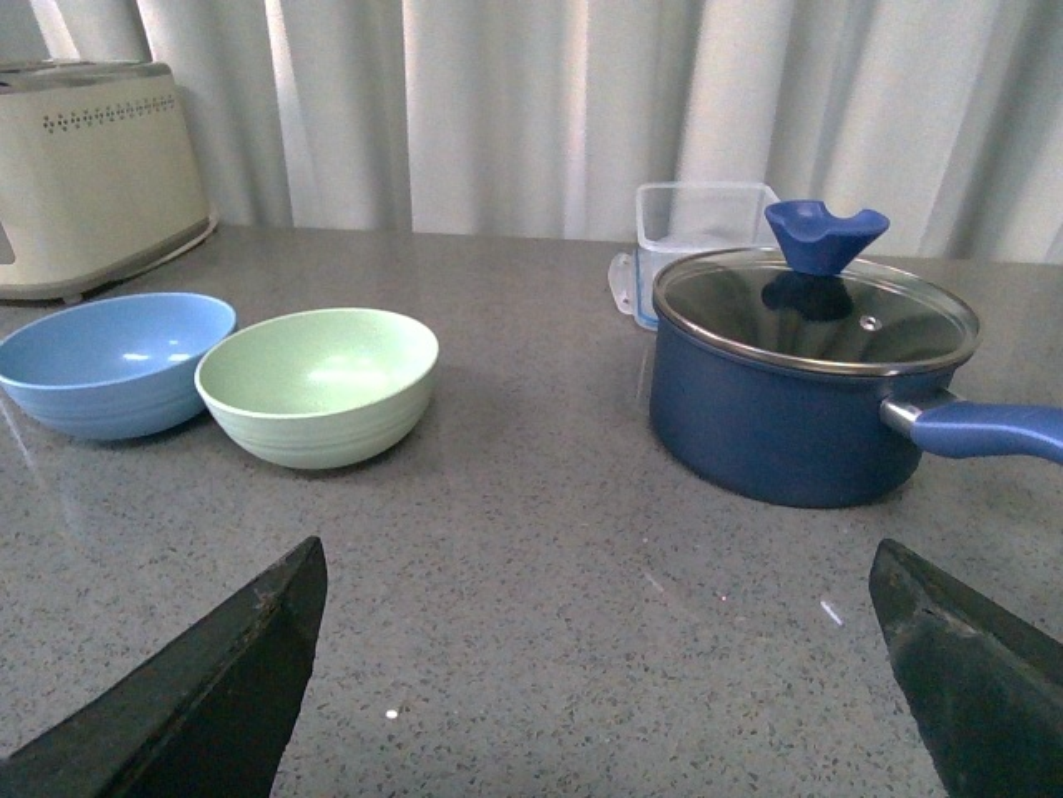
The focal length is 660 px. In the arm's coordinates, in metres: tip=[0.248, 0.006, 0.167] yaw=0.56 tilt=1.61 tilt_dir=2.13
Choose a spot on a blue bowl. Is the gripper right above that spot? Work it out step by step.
Blue bowl: at (83, 394)
Spot straight below the gripper: below the picture
Gap right in the picture: about -0.255 m
Gap up in the picture: about 0.237 m
Picture right, in the arm's axes = (cos(yaw), sin(yaw)) = (cos(0.56), sin(0.56)) = (0.847, 0.531)
Picture up, in the arm's axes = (-sin(yaw), cos(yaw)) = (-0.531, 0.847)
Move = gap right * picture right + gap up * picture up = -0.255 * (0.847, 0.531) + 0.237 * (-0.531, 0.847) = (-0.342, 0.065) m
New position = tip + move = (0.248, 0.006) + (-0.342, 0.065) = (-0.094, 0.071) m
Length of the move = sqrt((-0.342)^2 + 0.065^2) = 0.348 m
Lined up (within 0.02 m)? 0.348 >= 0.02, so no
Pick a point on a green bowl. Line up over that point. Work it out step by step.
Green bowl: at (316, 389)
Spot straight below the gripper: below the picture
Gap right in the picture: about -0.157 m
Gap up in the picture: about 0.314 m
Picture right, in the arm's axes = (cos(yaw), sin(yaw)) = (cos(0.56), sin(0.56)) = (0.847, 0.531)
Picture up, in the arm's axes = (-sin(yaw), cos(yaw)) = (-0.531, 0.847)
Move = gap right * picture right + gap up * picture up = -0.157 * (0.847, 0.531) + 0.314 * (-0.531, 0.847) = (-0.300, 0.183) m
New position = tip + move = (0.248, 0.006) + (-0.300, 0.183) = (-0.052, 0.189) m
Length of the move = sqrt((-0.300)^2 + 0.183^2) = 0.351 m
Lined up to begin with (within 0.02 m)? 0.351 >= 0.02, so no
